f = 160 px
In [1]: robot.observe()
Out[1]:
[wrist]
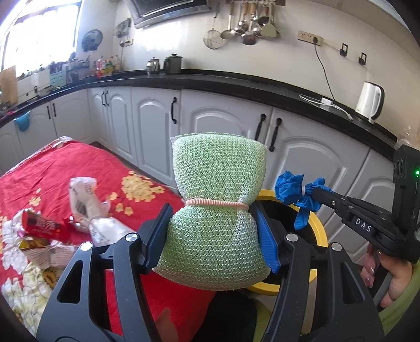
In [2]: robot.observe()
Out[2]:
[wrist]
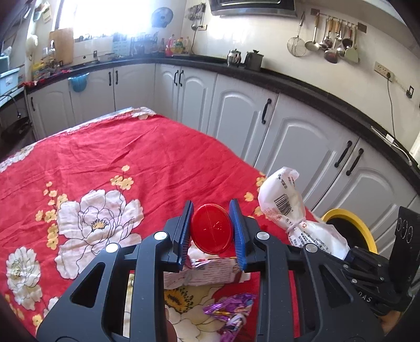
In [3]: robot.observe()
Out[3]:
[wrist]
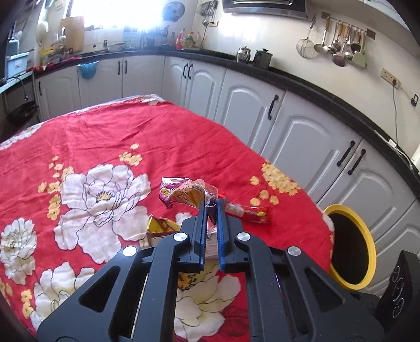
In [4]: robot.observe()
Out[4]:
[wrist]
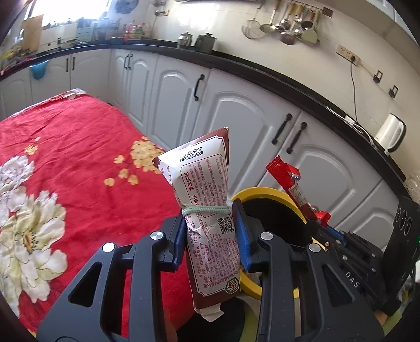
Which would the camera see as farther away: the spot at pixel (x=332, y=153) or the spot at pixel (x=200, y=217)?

spot at pixel (x=332, y=153)

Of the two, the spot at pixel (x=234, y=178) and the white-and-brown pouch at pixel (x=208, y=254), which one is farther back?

spot at pixel (x=234, y=178)

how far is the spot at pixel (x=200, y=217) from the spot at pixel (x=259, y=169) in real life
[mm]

585

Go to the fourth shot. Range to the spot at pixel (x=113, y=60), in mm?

1052

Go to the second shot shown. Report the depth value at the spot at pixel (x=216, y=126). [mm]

982

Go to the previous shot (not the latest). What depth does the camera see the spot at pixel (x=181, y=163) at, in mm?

287

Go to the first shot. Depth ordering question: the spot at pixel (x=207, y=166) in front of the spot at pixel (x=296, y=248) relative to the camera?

no

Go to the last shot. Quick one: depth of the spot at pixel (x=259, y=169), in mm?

640

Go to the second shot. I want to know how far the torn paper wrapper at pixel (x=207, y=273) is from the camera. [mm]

152

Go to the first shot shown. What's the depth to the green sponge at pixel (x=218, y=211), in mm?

99

